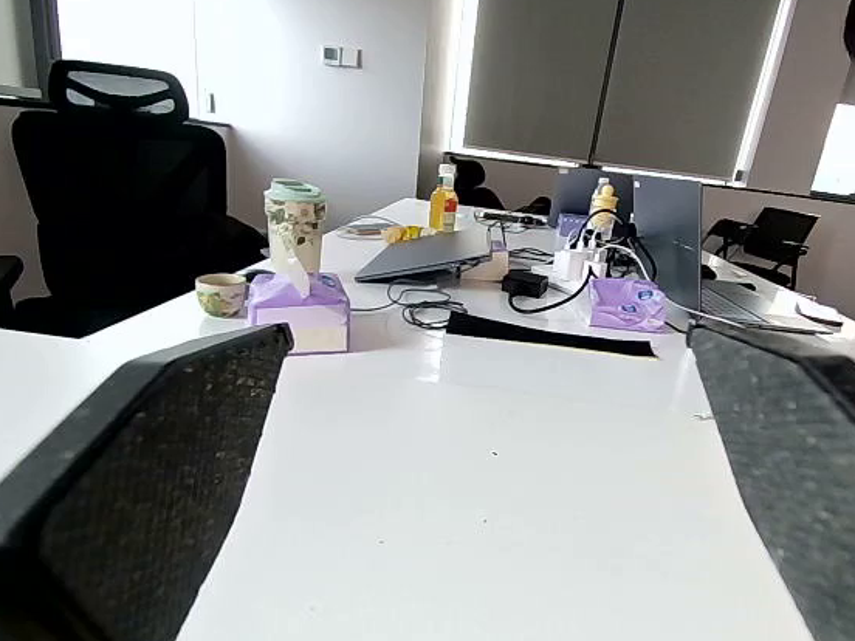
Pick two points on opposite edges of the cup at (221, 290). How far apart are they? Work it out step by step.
Physical span ≈ 5.2 cm
Opposite edges: (221, 274), (221, 316)
Span in the image = 316 - 274 = 42 px
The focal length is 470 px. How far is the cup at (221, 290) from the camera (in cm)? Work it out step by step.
Distance from the camera = focal length · physical span / span in the image = 470 · 5.2 / 42 = 58.2 cm
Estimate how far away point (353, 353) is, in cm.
52.6
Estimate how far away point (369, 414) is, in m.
0.414
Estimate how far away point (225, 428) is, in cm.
7.3
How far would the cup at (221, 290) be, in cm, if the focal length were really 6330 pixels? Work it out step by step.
Distance from the camera = focal length · physical span / span in the image = 6330 · 5.2 / 42 = 783.7 cm
